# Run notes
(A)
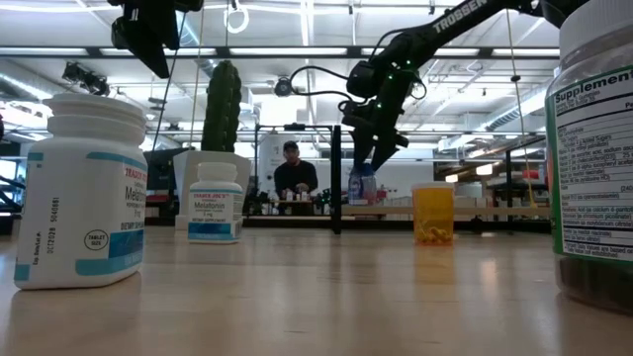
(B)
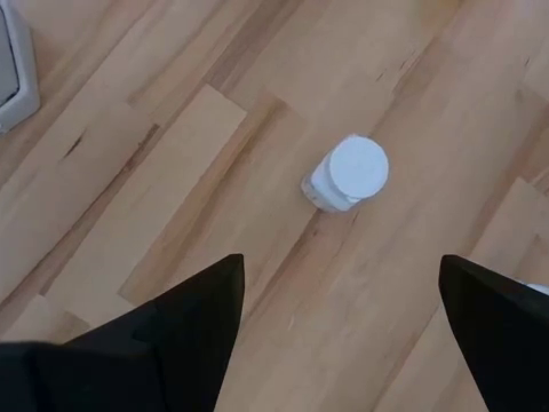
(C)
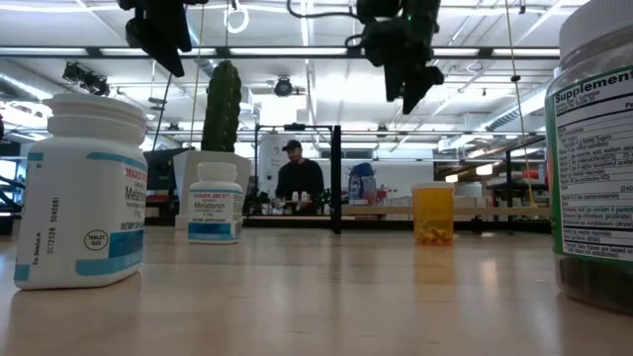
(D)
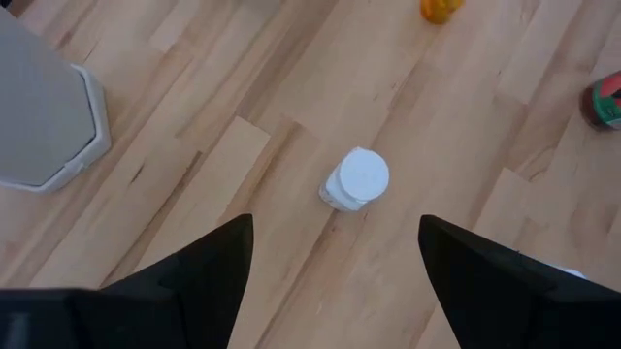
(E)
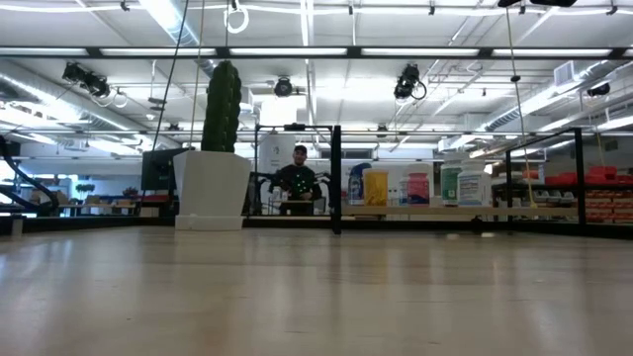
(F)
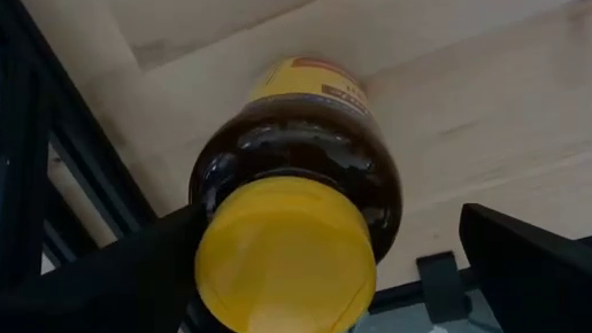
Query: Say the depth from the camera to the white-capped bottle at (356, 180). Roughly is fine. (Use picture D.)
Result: about 24 cm
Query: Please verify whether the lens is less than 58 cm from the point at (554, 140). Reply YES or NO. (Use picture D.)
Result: YES
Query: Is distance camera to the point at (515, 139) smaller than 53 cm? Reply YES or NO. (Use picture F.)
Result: YES
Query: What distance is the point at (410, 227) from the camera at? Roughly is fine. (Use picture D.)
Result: about 32 cm
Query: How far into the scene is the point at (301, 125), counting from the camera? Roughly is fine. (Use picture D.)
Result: about 33 cm
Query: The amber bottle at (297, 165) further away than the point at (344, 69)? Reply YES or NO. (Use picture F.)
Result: NO
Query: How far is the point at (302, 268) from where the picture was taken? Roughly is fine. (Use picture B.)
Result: about 31 cm
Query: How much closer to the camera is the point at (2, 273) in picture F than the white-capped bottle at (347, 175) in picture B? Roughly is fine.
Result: 8 cm
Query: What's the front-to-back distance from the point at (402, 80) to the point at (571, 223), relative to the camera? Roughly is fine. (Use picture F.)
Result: about 3 cm
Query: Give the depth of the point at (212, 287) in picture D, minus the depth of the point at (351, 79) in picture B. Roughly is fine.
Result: -25 cm
